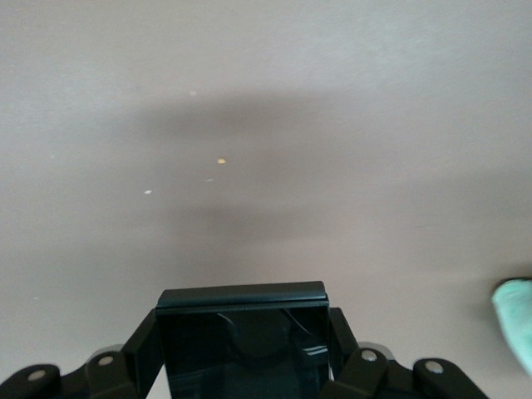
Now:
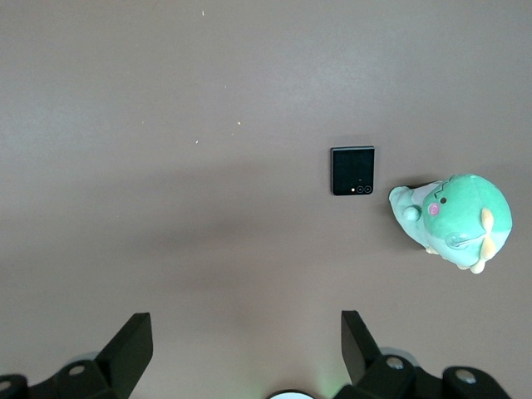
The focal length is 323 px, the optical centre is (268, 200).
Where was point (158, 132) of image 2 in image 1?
[80, 175]
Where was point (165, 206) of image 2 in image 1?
[107, 289]
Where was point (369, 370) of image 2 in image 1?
on the gripper
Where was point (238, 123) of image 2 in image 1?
[220, 162]
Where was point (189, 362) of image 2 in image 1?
out of view
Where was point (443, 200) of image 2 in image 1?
out of view
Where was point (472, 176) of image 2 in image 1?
out of view
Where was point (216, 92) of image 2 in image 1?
[176, 105]
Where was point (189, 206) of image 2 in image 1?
[143, 291]
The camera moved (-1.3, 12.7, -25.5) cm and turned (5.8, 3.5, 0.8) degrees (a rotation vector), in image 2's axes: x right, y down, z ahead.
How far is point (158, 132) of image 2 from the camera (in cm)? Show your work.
Same point in image 1: (80, 175)
Lens distortion: small
With the camera's turn undone = (80, 175) rotated by (-5.8, -3.5, -0.8) degrees = (53, 210)
Shift in x = 53 - 158 = -105 px
Pixels from centre = 53 - 268 = -215 px
Depth = (focal length * move right - pixels from centre * move ahead) / shift = (323 * (-1.3) - (-215) * (-25.5)) / (-105) = (-419.9 - 5482.5) / (-105) = -5902.4 / (-105) = 56.2 cm
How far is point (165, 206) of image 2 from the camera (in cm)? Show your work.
Same point in image 1: (107, 289)
Lens distortion: small
With the camera's turn undone = (107, 289) rotated by (-5.8, -3.5, -0.8) degrees = (77, 332)
Shift in y = 332 - 206 = 126 px
Pixels from centre = 332 - 200 = 132 px
Depth = (focal length * move down - pixels from centre * move ahead) / shift = (323 * 12.7 - 132 * (-25.5)) / 126 = (4102.1 - (-3366)) / 126 = 7468.1 / 126 = 59.3 cm
